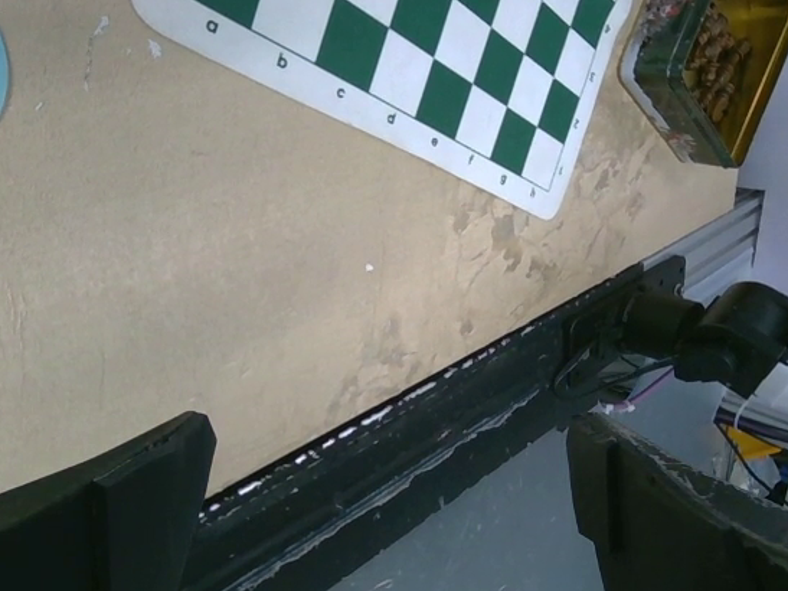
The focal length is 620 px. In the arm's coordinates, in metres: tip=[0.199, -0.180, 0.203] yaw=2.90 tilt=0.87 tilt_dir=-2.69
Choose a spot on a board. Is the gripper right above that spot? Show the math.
Board: pixel (453, 58)
Where the gripper would land: (125, 274)
Offset right in the image ~ 0.202 m
Offset up in the image ~ 0.103 m
Image right, in the arm's axes = (cos(yaw), sin(yaw)) = (cos(2.90), sin(2.90)) = (-0.971, 0.239)
Image up, in the arm's axes = (-sin(yaw), cos(yaw)) = (-0.239, -0.971)
Move = offset right * image right + offset up * image up = 0.202 * (-0.971, 0.239) + 0.103 * (-0.239, -0.971) = (-0.221, -0.052) m
New position = tip + move = (0.199, -0.180) + (-0.221, -0.052) = (-0.022, -0.232) m
Distance to move = sqrt((-0.221)**2 + (-0.052)**2) = 0.227 m
Lined up (within 0.02 m)? 0.227 >= 0.02, so no
